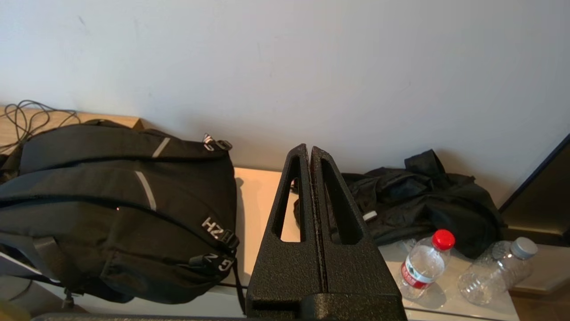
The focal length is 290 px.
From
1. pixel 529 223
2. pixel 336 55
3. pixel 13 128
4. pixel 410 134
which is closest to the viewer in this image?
pixel 336 55

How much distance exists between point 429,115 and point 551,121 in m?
0.25

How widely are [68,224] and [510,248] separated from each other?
77.0 cm

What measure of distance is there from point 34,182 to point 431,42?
30.20 inches

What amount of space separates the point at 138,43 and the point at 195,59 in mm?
131

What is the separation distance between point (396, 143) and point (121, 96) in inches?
29.05

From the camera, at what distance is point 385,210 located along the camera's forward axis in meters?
0.67

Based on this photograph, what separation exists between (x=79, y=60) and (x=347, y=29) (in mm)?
646

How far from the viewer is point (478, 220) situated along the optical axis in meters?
0.61

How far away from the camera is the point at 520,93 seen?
1.944 ft

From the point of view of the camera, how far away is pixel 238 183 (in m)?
0.85

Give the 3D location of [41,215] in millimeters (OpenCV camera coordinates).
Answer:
(-413, 86, 480)

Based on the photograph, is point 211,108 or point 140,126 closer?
point 211,108

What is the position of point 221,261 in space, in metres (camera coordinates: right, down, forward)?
(-0.120, 0.177, 0.527)

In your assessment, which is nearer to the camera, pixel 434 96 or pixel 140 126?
pixel 434 96

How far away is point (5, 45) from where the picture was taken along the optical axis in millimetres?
709

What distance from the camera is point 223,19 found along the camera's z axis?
0.58 metres

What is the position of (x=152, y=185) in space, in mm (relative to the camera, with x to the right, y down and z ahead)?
(-251, 39, 535)

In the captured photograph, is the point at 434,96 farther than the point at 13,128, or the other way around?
the point at 13,128

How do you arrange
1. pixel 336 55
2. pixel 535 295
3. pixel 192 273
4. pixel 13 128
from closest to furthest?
pixel 192 273 < pixel 336 55 < pixel 13 128 < pixel 535 295

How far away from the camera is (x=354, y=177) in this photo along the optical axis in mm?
792

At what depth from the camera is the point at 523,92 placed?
592 millimetres

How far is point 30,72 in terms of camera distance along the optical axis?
761 mm
